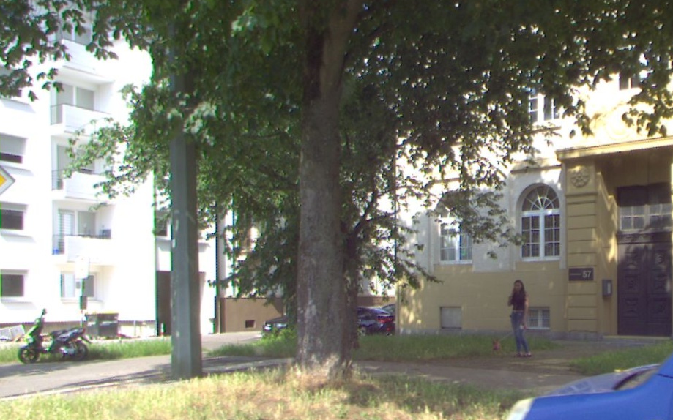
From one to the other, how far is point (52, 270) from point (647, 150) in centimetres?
2694

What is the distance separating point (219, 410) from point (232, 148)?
34.4 feet

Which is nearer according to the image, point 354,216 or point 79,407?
point 79,407

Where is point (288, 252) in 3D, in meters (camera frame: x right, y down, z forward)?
(-0.94, 0.85, 15.20)

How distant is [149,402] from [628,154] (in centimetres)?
1530

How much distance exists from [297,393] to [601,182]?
1360cm

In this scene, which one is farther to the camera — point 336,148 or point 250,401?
point 336,148

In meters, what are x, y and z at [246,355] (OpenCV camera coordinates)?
(-2.01, 3.22, 16.96)

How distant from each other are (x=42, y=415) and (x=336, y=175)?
4653mm

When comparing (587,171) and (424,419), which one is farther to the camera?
(587,171)

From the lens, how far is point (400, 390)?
8.89 metres

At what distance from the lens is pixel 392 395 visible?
9083 mm

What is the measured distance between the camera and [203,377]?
12.7 meters

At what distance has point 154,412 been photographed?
8.79m

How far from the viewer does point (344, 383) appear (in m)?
9.76

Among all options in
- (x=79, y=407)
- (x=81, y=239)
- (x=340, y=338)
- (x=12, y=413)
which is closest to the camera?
(x=12, y=413)

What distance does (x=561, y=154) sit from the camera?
20513mm

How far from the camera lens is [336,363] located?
10089 mm

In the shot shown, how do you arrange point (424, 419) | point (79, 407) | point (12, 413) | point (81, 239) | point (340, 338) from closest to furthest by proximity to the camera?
point (424, 419), point (12, 413), point (79, 407), point (340, 338), point (81, 239)

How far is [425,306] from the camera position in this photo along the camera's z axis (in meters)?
24.4

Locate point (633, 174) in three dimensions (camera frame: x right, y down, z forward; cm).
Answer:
(851, -107, 1980)

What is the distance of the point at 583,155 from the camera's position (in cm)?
2005

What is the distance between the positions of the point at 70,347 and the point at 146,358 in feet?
8.77
